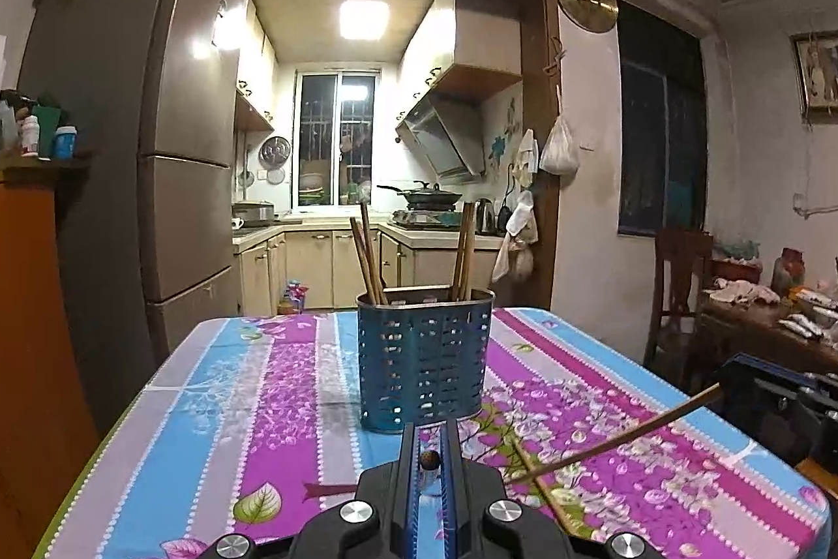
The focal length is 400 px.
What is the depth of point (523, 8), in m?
1.52
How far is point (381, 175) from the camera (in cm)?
357.0
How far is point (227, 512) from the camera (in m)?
0.29
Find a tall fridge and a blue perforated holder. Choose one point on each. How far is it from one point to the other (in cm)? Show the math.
Tall fridge: at (162, 267), depth ≈ 79.4 cm
Blue perforated holder: at (422, 346), depth ≈ 40.5 cm
Offset in the image plane ≈ 64.2 cm
Depth offset = 79.4 − 40.5 = 38.9 cm
Total distance = √(offset in the image plane² + depth offset²) = √(64.2² + 38.9²) = 75.1 cm
